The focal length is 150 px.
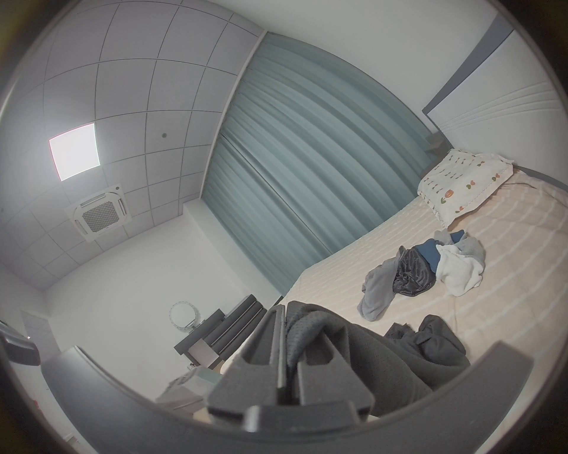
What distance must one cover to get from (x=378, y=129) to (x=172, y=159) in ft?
8.926

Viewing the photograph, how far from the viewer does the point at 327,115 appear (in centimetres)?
129.9

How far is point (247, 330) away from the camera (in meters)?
2.354

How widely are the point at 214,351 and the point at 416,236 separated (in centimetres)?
309.6

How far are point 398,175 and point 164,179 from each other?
3.208m

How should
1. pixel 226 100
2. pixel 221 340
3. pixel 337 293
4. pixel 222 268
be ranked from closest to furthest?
pixel 337 293 < pixel 226 100 < pixel 221 340 < pixel 222 268

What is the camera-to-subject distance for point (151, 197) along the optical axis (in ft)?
6.927

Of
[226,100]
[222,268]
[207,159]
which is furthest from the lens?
[222,268]

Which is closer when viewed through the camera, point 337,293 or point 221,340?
point 337,293

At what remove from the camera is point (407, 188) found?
116.8 centimetres

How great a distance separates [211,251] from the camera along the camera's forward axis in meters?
2.962

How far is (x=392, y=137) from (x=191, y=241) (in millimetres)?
3729

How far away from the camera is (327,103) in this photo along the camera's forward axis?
1.241 metres

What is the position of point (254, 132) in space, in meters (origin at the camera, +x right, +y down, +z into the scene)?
(-0.391, -1.275, 1.832)

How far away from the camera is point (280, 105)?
1494 mm

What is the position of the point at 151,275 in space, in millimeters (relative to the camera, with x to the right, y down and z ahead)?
(-2481, 908, 2235)

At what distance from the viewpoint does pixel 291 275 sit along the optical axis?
257.8 cm

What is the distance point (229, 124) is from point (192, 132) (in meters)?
0.575

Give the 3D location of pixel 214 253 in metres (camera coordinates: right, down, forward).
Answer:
(-1.397, 0.521, 2.895)

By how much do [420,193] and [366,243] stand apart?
0.566m

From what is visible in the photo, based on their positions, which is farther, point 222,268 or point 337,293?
point 222,268

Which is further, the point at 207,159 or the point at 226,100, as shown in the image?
the point at 207,159

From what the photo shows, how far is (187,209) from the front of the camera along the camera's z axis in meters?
2.945
